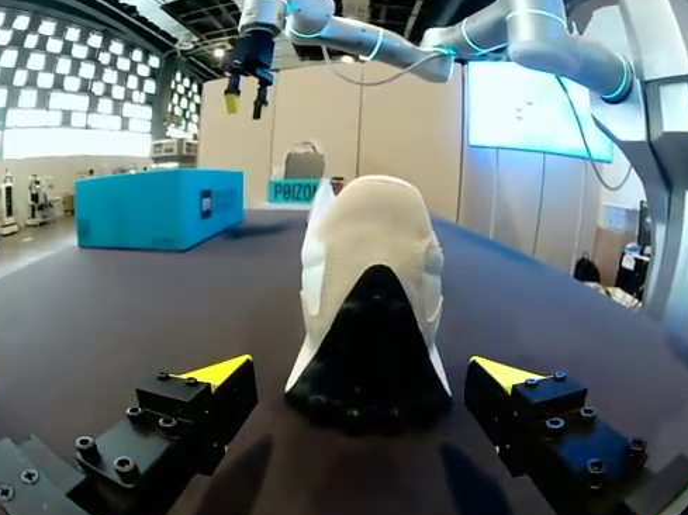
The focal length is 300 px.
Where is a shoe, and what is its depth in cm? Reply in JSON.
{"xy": [367, 374], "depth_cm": 12.8}
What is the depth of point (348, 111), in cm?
222.6
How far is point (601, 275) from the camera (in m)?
2.135
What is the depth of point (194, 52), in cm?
446.5
